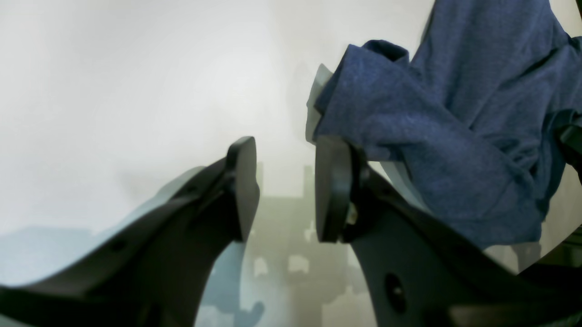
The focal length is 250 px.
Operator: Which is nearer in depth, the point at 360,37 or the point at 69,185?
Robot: the point at 69,185
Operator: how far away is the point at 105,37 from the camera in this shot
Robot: 5.4 inches
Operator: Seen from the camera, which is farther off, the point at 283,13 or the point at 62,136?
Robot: the point at 283,13
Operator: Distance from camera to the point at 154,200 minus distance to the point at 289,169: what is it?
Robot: -1.4 inches
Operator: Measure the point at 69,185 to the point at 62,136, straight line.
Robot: 1.1 inches
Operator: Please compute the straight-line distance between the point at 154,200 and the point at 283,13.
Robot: 6.1 inches
